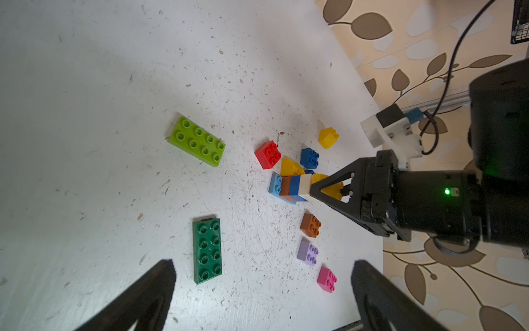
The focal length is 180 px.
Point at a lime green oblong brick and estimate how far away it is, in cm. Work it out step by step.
Position in the image: (190, 137)
Edges: (191, 154), (205, 130)
Apparent span = sqrt((205 - 191)^2 + (154 - 130)^2) = 28 px
Physical span: about 3.3 cm
Distance = focal length * physical span / apparent span = 180 * 3.3 / 28 = 21.2 cm
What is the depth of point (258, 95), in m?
0.31
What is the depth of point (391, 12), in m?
0.49
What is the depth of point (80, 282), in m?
0.15
